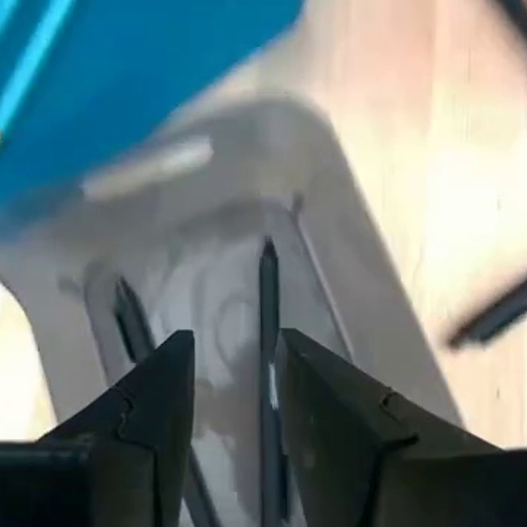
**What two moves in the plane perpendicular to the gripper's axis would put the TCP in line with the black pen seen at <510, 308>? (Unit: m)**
right: 0.137m, then down: 0.037m

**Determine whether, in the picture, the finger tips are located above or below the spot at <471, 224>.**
below

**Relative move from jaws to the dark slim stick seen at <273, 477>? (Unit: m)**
right: 0.026m, then down: 0.113m, then forward: 0.079m

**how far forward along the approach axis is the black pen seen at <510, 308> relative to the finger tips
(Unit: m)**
0.104m

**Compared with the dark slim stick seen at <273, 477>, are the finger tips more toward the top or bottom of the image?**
top

